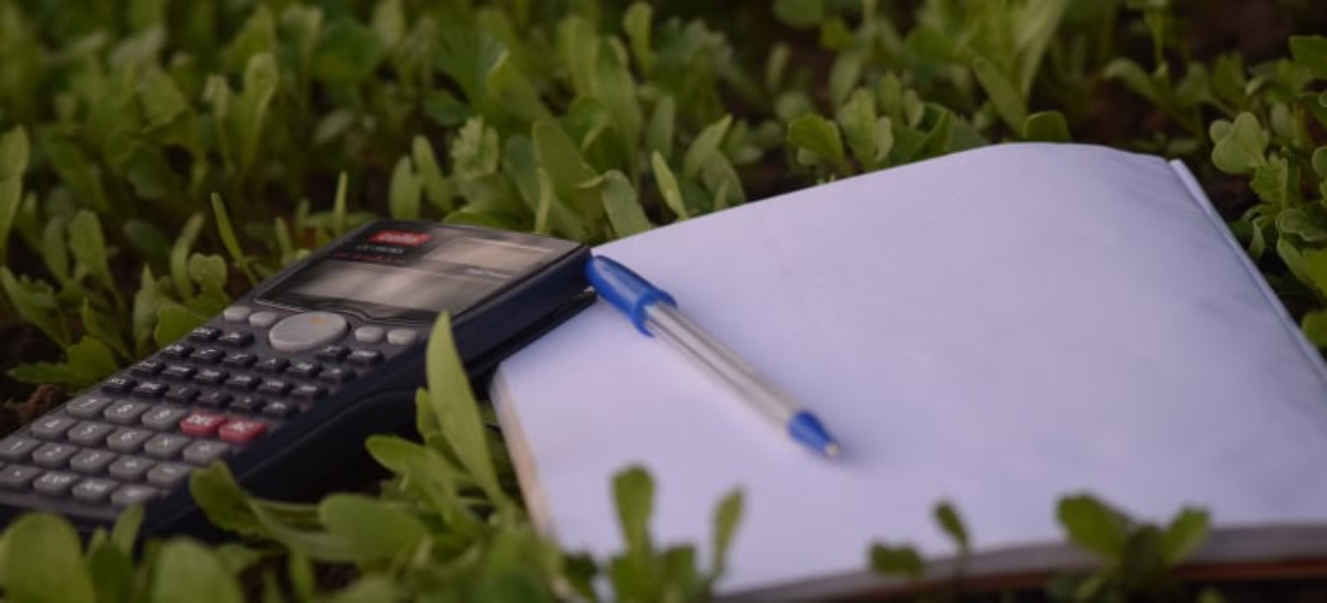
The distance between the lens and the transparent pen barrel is 84.1 cm.
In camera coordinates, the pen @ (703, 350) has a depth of 85.0 cm.
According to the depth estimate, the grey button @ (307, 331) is 90.3 cm from the camera.
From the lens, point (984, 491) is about 76.9 cm away.
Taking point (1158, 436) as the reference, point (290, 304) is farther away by 15.1 cm.
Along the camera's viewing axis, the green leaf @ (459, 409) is 82.4 cm out.
